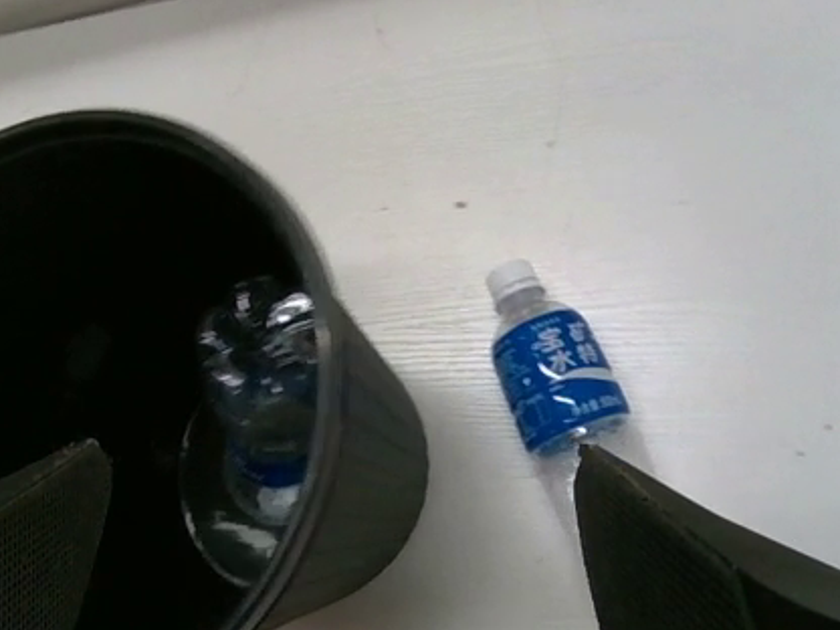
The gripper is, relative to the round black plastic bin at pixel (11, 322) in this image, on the right.
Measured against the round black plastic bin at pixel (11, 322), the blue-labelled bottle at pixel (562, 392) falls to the right in the image.
